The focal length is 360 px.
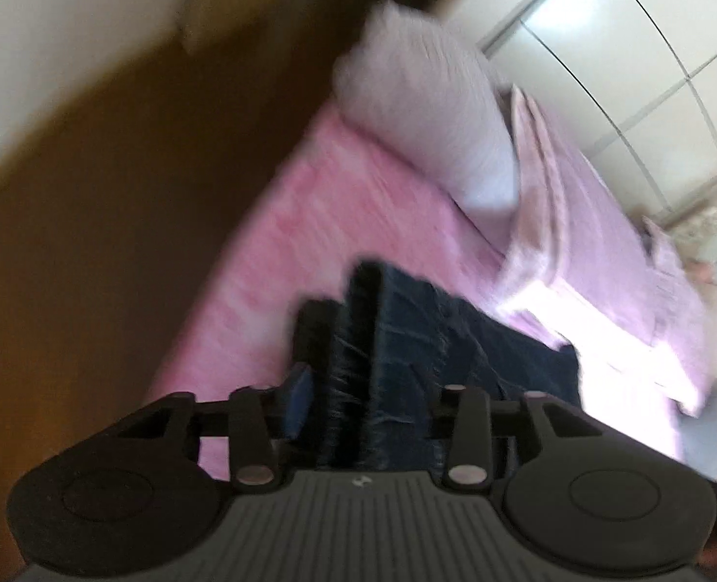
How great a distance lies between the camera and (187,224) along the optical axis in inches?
36.50

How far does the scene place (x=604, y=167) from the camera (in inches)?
70.99

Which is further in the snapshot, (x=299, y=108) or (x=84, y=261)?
(x=299, y=108)

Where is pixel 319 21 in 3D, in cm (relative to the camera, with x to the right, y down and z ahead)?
(-24.5, -164.6, 175.5)

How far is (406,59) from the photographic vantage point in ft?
1.563

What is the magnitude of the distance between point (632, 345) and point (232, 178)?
120.7 centimetres

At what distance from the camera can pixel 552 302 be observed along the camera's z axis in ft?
1.735

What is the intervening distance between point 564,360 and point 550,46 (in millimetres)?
1836

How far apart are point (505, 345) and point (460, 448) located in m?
0.256

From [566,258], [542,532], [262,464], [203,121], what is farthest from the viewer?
[203,121]

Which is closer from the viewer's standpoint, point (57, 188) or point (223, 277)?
point (223, 277)

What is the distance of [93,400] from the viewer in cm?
64.5

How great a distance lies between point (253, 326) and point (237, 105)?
3.809ft

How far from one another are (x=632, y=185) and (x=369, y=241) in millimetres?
2347

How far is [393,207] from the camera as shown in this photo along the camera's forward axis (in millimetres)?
527

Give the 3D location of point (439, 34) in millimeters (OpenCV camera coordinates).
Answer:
(190, -605, 683)

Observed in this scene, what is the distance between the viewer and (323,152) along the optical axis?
1.662ft

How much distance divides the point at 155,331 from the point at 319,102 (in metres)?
1.151

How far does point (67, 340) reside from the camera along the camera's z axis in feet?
2.145

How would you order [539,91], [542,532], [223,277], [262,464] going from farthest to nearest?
[539,91] → [223,277] → [262,464] → [542,532]

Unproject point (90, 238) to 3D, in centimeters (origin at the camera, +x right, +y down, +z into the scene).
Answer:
(-71.2, -13.6, 76.2)

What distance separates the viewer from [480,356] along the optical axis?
27.1 cm

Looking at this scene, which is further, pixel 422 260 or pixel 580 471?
pixel 422 260
